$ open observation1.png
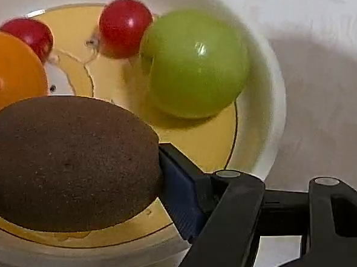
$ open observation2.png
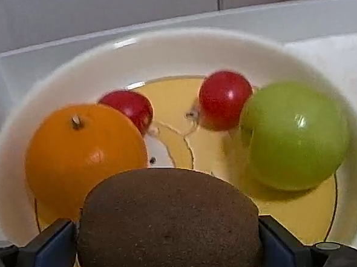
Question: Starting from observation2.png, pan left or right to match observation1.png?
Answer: right

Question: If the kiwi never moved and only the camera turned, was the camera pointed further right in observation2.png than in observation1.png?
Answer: no

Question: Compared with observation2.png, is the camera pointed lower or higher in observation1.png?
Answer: lower

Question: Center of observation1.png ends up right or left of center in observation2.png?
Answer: right

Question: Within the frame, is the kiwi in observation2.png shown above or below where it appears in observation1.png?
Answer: below

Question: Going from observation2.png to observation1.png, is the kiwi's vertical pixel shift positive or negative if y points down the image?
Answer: negative

